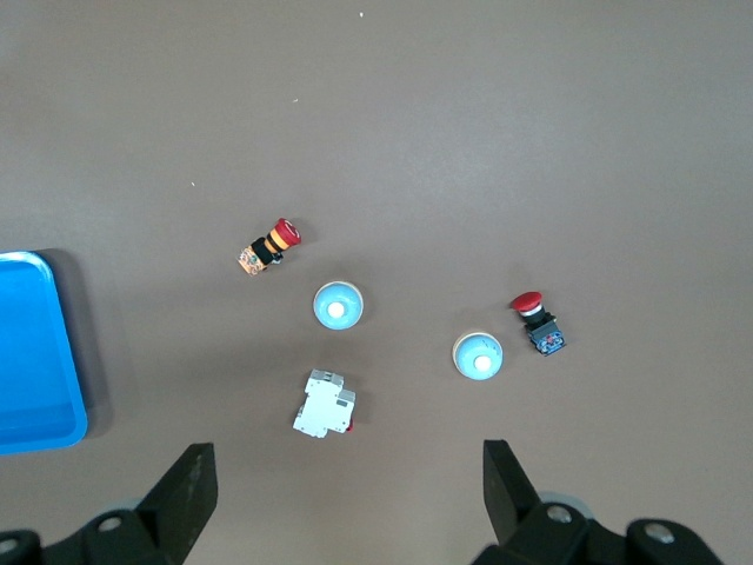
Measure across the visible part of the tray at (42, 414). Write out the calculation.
Actual size ~ 25.2 cm
Edge pixels: (43, 260), (43, 449)
Apparent size = 449 - 260 = 189 px
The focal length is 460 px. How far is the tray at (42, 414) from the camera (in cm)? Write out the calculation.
Depth = focal length * actual size / apparent size = 460 * 25.2 / 189 = 61.3 cm
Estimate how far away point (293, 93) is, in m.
0.560
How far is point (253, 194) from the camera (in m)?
0.580
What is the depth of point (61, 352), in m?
0.577
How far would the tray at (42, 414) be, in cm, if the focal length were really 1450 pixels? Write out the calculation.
Depth = focal length * actual size / apparent size = 1450 * 25.2 / 189 = 193.3 cm
